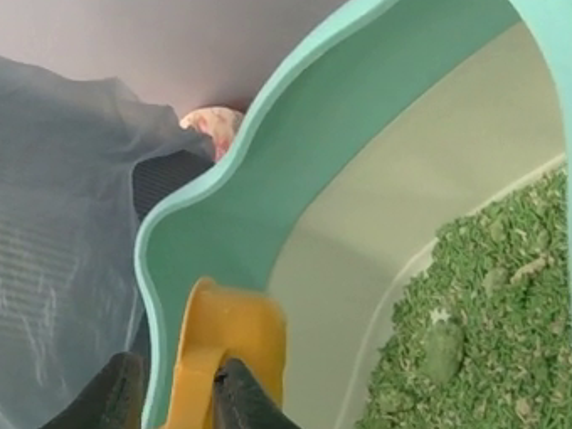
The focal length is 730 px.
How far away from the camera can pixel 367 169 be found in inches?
15.41

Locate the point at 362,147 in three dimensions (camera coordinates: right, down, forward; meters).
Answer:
(0.037, -0.033, 0.375)

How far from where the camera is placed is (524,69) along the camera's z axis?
12.53 inches

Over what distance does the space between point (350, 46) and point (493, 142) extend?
0.361 feet

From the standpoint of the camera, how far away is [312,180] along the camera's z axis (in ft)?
1.29

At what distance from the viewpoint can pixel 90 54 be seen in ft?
2.34

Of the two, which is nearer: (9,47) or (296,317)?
(296,317)

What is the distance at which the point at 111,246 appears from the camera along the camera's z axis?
0.41m

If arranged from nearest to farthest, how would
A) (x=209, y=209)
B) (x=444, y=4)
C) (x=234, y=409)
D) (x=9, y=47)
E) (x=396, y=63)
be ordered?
(x=234, y=409), (x=444, y=4), (x=396, y=63), (x=209, y=209), (x=9, y=47)

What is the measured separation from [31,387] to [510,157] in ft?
0.91

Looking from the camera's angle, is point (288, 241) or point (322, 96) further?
point (288, 241)

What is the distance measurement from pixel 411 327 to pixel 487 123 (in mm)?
130

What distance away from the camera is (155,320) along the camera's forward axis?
1.223 ft

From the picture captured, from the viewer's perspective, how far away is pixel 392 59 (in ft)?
1.02

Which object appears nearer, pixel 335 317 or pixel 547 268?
pixel 547 268

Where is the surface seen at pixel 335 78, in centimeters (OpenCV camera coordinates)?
(2.0, -5.6, 31.6)

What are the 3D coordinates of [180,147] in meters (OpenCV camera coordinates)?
(-0.076, -0.048, 0.524)

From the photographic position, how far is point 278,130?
34.5cm

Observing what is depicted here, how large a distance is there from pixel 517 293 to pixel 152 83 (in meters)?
0.49

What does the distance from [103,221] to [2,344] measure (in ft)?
0.30

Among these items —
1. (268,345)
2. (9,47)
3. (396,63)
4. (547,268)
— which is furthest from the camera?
(9,47)

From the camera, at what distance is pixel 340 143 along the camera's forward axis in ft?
1.22

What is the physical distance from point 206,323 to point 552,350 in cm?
18.9
